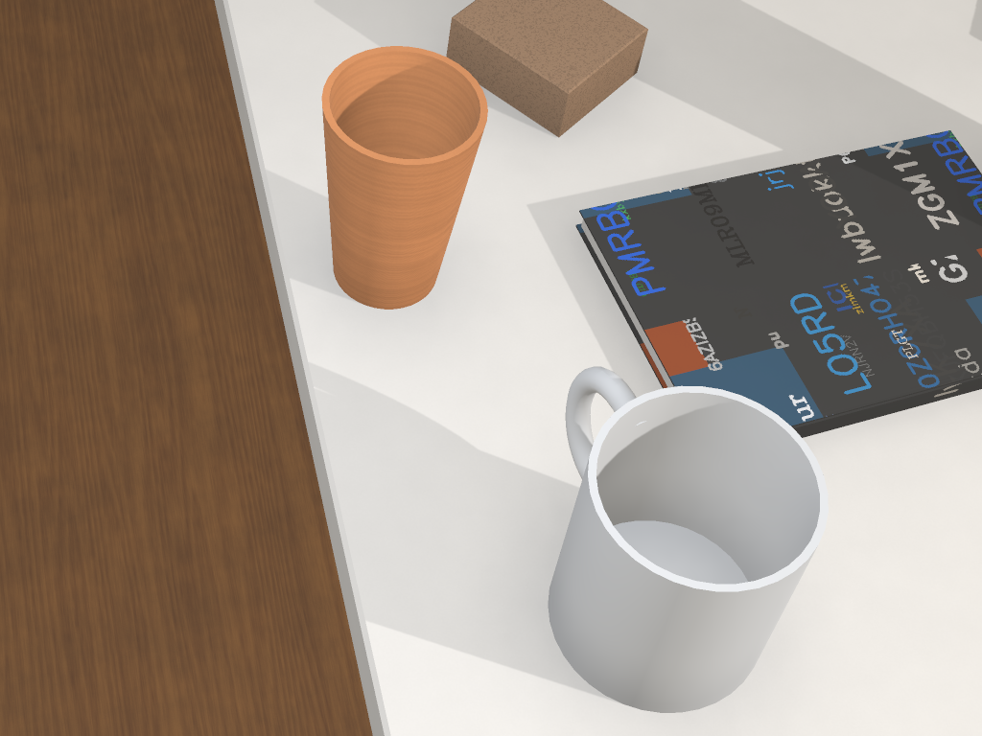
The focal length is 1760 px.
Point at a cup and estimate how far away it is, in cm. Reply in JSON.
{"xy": [391, 195], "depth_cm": 69.6}
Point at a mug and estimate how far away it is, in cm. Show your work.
Location: (692, 520)
Edges: (649, 710), (710, 388)
Size in the image = sqrt((710 - 649)**2 + (710 - 388)**2) = 328 px
Actual size ~ 12.4 cm
Distance from the camera = focal length * actual size / size in the image = 1760 * 12.4 / 328 = 66.5 cm
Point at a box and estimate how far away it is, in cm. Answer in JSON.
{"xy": [548, 55], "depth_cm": 83.0}
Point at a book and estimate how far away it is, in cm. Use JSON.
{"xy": [808, 281], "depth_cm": 79.1}
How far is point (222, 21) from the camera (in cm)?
88.3
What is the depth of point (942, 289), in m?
0.80
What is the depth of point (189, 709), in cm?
158.1
